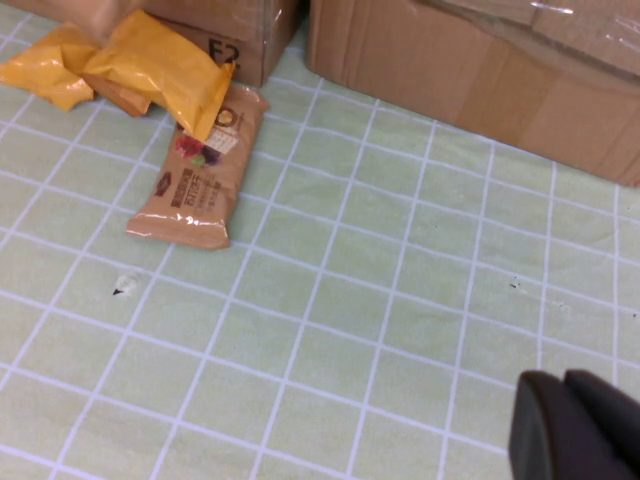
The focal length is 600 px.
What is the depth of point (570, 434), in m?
0.091
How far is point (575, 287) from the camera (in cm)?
42.3
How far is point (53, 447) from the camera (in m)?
0.322
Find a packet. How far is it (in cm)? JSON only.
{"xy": [147, 59], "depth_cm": 42.0}
